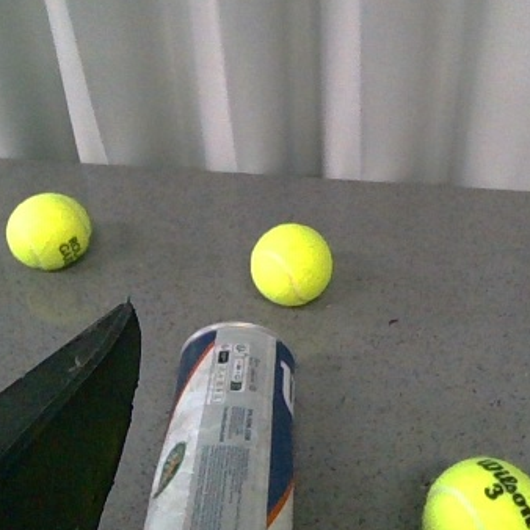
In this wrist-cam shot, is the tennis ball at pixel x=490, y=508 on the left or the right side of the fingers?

right

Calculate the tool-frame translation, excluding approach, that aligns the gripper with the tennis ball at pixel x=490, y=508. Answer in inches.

right by 2.6 in; down by 8.7 in

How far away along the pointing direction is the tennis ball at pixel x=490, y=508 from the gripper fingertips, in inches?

4.3 in

